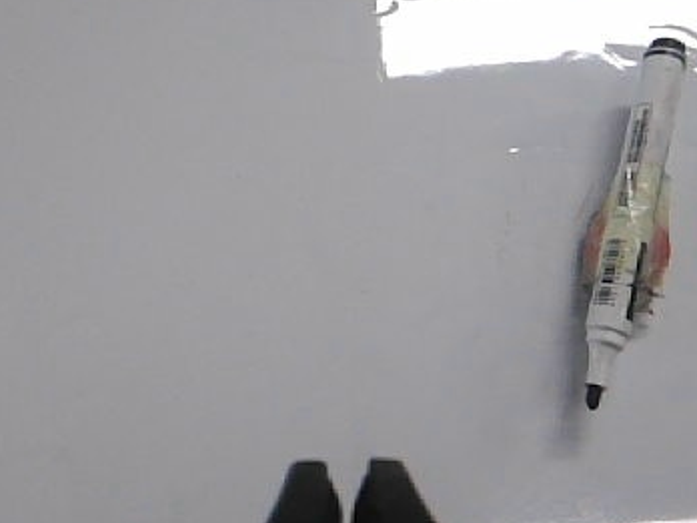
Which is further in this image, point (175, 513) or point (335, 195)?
point (335, 195)

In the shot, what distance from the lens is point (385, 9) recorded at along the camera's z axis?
0.385m

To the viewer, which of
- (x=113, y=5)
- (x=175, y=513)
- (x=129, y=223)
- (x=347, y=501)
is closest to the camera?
(x=347, y=501)

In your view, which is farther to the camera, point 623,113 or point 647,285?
point 623,113

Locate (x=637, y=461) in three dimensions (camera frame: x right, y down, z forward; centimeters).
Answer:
(9.6, 6.6, 32.9)

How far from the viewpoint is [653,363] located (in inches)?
13.41

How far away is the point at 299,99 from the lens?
0.371m

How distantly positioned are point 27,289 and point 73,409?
46 millimetres

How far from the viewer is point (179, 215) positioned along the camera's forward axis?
1.160ft

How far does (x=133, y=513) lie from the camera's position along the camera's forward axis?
0.318 metres

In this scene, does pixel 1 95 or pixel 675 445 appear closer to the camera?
pixel 675 445

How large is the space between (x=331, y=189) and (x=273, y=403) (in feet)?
0.266

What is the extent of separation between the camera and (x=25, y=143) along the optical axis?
36.1 cm

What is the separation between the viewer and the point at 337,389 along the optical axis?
1.095ft

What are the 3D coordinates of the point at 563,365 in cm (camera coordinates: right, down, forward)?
(7.4, 3.6, 33.9)

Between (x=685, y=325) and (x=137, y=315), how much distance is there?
0.190m

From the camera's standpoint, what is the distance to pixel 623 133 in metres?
0.371

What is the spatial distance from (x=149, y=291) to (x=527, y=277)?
0.437 ft

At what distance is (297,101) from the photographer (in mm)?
371

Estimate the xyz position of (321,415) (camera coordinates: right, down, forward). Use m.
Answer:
(-0.009, 0.052, 0.331)

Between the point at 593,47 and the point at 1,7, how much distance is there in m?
0.228

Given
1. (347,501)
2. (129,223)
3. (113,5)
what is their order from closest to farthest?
(347,501)
(129,223)
(113,5)

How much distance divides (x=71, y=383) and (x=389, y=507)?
25.2cm
